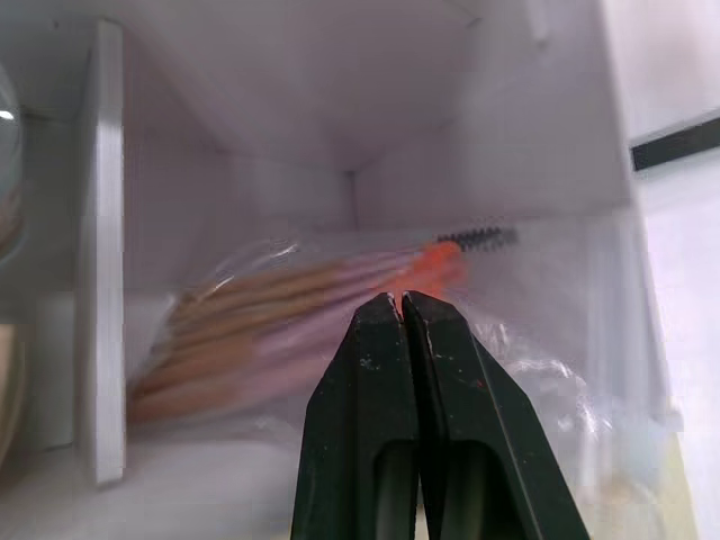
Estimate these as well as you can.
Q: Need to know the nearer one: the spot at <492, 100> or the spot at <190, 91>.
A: the spot at <190, 91>
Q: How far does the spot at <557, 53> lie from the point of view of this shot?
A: 14.8 centimeters
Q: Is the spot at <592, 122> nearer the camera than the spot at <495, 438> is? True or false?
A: false
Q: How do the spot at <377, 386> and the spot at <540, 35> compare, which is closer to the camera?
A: the spot at <377, 386>
